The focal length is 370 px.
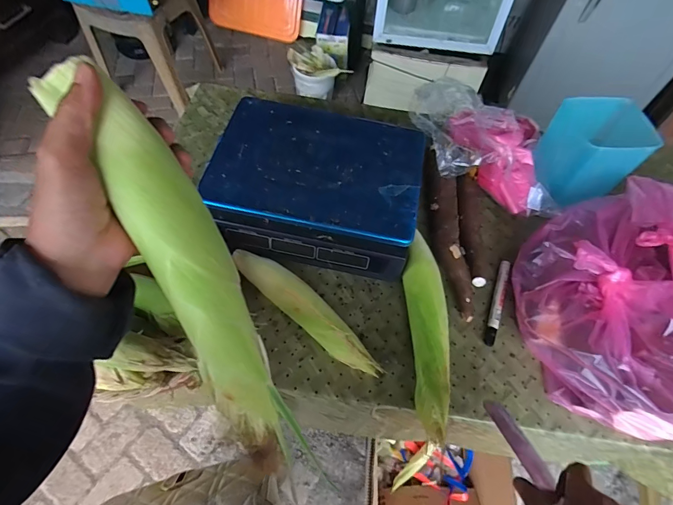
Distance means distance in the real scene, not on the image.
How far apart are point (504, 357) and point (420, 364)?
0.460 feet

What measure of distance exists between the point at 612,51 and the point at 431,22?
2.519 feet

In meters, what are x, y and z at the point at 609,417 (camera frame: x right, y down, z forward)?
(0.353, 0.214, 0.484)

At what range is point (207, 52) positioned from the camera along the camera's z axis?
6.881 ft

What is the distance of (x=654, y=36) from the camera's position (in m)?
1.324

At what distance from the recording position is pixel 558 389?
1.701ft

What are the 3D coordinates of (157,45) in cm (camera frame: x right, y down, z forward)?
(-79.4, -92.0, 166.4)

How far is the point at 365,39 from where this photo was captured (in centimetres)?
207.8

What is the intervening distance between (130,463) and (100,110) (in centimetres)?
123.5

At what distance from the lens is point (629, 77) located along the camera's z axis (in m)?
1.438

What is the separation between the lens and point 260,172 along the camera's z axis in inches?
22.20

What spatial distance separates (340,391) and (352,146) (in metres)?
0.371

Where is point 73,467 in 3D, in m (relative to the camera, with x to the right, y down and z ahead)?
(-0.755, 0.619, 1.079)

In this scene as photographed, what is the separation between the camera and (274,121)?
62.1 centimetres

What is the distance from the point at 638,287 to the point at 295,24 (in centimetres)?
227.8

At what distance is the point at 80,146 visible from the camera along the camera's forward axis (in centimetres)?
21.4

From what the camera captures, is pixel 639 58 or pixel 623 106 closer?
pixel 623 106

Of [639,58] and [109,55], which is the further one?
[109,55]

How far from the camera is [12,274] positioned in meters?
0.203

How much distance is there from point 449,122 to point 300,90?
53.58 inches

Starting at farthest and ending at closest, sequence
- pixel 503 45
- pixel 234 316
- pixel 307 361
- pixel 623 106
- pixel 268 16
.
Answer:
pixel 268 16
pixel 503 45
pixel 623 106
pixel 307 361
pixel 234 316

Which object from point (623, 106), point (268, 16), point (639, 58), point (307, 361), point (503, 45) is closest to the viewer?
point (307, 361)
